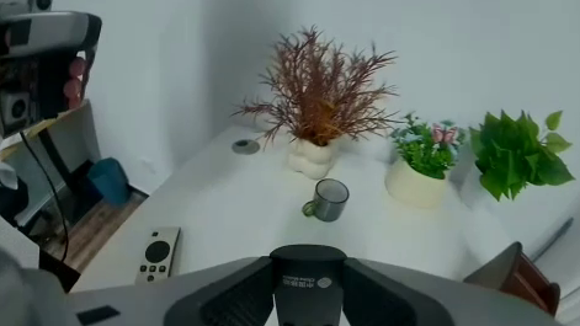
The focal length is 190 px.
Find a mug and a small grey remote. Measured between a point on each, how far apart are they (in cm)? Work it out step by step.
Mug: at (330, 201), depth ≈ 28.2 cm
Small grey remote: at (157, 256), depth ≈ 19.0 cm
Offset across the image ≈ 23.9 cm
Depth offset = 28.2 - 19.0 = 9.2 cm
Straight-line distance = sqrt(offset across the image^2 + depth offset^2) = sqrt(23.9^2 + 9.2^2) = 25.6 cm
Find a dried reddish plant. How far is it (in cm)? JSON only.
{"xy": [322, 96], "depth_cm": 29.2}
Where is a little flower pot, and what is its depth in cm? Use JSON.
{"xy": [427, 164], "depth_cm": 33.2}
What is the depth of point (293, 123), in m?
0.337
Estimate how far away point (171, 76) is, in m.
0.506
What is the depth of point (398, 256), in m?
0.272
